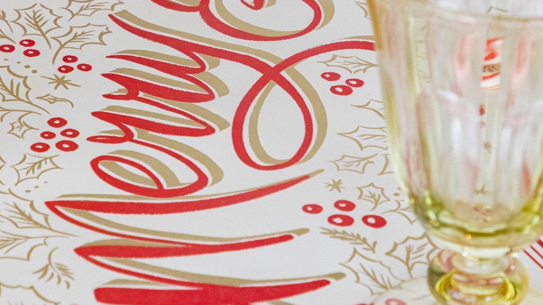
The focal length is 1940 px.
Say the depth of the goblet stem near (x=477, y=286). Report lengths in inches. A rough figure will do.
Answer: 22
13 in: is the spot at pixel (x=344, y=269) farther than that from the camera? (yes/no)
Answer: Yes
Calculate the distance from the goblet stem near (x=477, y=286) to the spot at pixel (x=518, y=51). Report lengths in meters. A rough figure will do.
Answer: 0.09
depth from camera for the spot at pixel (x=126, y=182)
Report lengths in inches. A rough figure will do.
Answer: 24
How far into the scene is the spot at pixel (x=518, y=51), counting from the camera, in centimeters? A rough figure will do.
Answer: 49
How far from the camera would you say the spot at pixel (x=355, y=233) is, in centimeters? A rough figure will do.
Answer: 59
